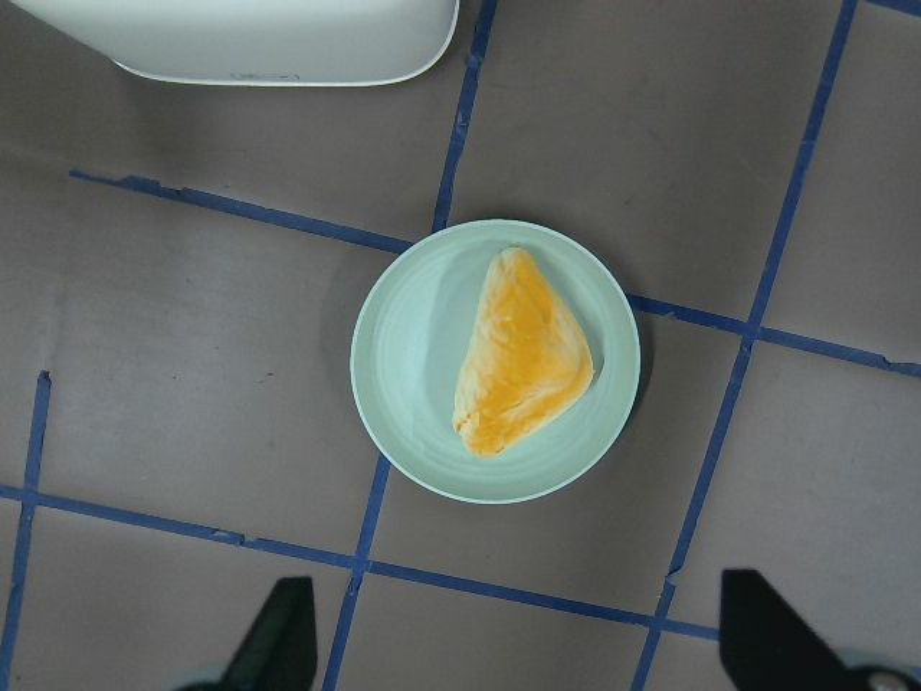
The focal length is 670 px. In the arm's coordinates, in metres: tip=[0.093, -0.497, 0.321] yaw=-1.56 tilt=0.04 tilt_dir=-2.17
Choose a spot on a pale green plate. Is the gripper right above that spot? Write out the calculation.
Pale green plate: pixel (405, 359)
Where the gripper would land: (468, 382)
Gap right in the image ≈ -0.044 m
Gap up in the image ≈ 0.013 m
Image right, in the arm's axes = (cos(yaw), sin(yaw)) = (cos(-1.56), sin(-1.56)) = (0.011, -1.000)
Image up, in the arm's axes = (-sin(yaw), cos(yaw)) = (1.000, 0.011)
Move = gap right × image right + gap up × image up = -0.044 × (0.011, -1.000) + 0.013 × (1.000, 0.011) = (0.013, 0.044) m
Target = tip + move = (0.093, -0.497) + (0.013, 0.044) = (0.106, -0.453) m
Distance to move = √(0.013² + 0.044²) = 0.046 m
Lined up (within 0.02 m)? 0.046 ≥ 0.02, so no
